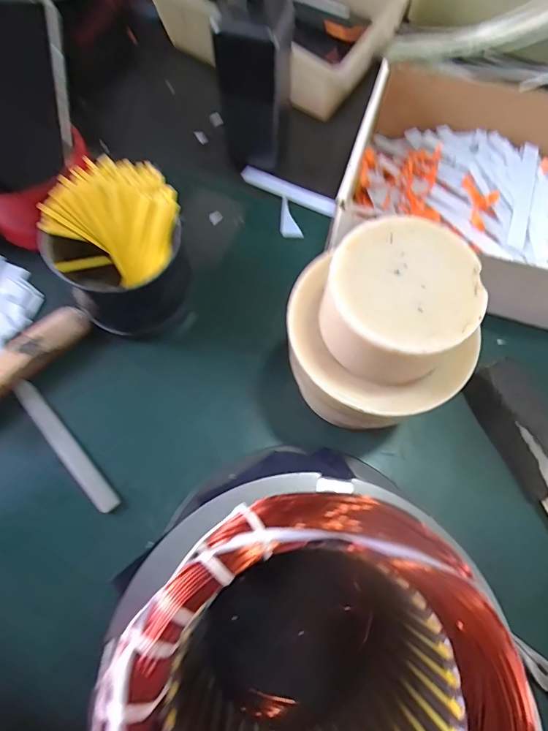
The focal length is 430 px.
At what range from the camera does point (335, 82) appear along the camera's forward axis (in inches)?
16.77

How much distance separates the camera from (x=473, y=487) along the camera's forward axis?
0.329 meters

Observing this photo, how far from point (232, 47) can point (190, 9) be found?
0.209 meters

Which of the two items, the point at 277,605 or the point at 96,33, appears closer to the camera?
the point at 277,605

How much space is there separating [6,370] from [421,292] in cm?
31.0

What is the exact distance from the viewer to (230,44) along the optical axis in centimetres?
32.8

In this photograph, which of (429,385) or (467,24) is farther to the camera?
(467,24)

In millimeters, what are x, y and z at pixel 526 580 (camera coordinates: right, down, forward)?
(183, 156, 309)

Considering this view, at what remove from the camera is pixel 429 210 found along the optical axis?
37.8 centimetres

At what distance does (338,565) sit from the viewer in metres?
0.283

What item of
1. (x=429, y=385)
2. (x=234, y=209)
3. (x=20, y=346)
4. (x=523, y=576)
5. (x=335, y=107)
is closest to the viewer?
(x=429, y=385)

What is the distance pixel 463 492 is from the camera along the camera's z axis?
0.332 m

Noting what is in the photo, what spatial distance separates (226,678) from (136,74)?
0.578m

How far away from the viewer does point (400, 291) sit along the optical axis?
0.693 ft

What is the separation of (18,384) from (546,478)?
1.319 feet

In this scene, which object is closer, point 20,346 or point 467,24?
point 20,346

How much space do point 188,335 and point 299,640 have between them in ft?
0.792

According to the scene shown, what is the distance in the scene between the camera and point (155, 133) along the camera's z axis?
44.5cm

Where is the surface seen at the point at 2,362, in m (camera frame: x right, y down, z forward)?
(-0.212, -0.003, 0.334)

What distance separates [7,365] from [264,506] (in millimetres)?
273

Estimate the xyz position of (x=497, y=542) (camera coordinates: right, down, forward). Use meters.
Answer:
(0.168, 0.133, 0.320)

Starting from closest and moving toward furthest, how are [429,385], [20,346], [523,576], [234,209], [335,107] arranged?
[429,385] < [523,576] < [20,346] < [234,209] < [335,107]

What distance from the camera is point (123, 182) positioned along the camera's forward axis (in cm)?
32.1
